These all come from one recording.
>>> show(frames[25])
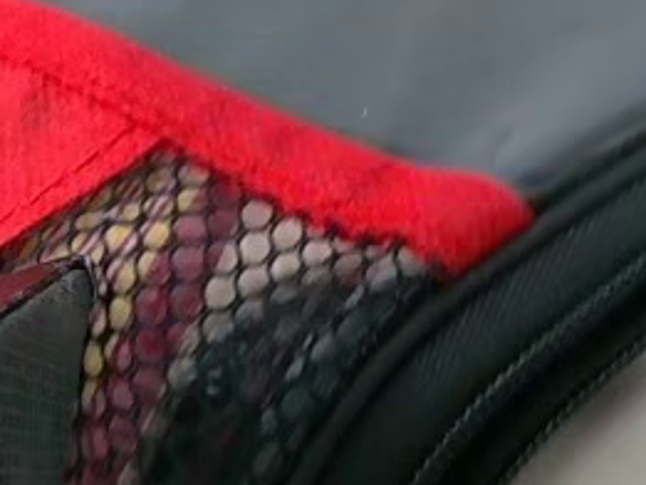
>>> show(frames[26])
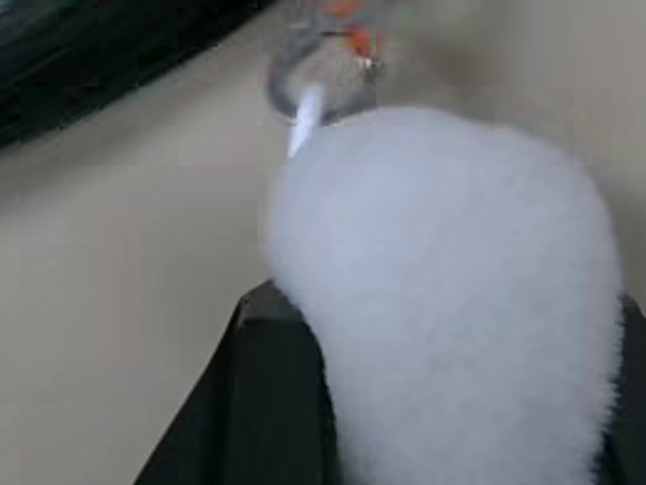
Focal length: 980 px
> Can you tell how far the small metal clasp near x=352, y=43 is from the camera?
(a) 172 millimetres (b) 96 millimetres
(b)
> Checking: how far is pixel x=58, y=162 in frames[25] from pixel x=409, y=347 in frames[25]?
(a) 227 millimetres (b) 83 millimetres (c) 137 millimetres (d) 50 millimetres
(d)
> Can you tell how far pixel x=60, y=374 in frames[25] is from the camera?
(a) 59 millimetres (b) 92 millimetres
(b)
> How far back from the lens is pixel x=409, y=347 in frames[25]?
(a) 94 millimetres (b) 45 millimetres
(a)
